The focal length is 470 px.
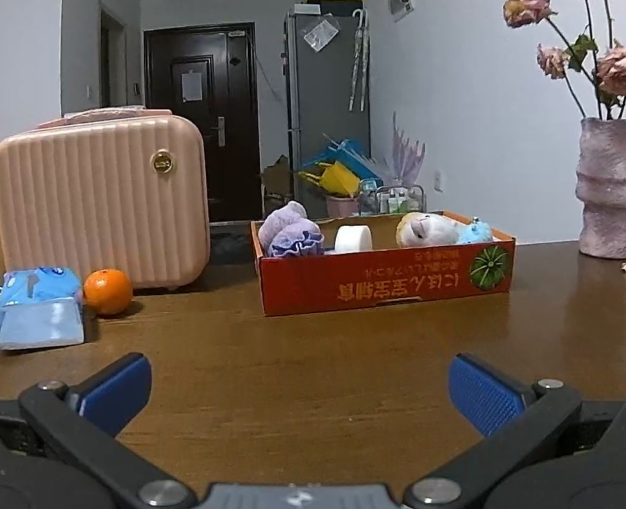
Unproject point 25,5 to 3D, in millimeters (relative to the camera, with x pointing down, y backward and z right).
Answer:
(-1529, -2186, -1773)

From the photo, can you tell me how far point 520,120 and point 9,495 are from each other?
5.018 feet

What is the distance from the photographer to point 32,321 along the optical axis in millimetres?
428

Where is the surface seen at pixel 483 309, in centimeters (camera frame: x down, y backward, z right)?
(6.6, -53.1, 20.3)

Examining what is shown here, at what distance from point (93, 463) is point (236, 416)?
11.49 inches

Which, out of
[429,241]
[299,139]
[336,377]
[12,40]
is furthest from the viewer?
[299,139]

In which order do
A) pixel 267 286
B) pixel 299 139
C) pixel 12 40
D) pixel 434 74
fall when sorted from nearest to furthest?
1. pixel 267 286
2. pixel 434 74
3. pixel 12 40
4. pixel 299 139

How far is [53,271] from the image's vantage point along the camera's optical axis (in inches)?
20.23

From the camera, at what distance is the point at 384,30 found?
8.528ft

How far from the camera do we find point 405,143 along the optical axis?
8.149ft

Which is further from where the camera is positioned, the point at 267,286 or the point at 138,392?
the point at 267,286

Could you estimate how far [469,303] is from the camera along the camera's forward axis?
0.548m

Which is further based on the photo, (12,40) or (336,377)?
(12,40)

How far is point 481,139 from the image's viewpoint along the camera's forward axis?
1.621 meters

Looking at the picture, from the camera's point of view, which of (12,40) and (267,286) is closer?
(267,286)

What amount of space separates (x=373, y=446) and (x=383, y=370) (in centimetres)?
11.0

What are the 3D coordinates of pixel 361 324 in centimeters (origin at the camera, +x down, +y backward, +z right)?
(7.6, -50.7, 5.3)

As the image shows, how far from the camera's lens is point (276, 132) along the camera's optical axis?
15.751 ft

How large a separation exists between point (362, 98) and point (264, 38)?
201.1 centimetres

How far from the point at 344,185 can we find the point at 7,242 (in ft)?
7.635

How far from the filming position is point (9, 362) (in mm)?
405

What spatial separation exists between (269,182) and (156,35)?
200.6cm

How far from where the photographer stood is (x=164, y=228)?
0.591 metres
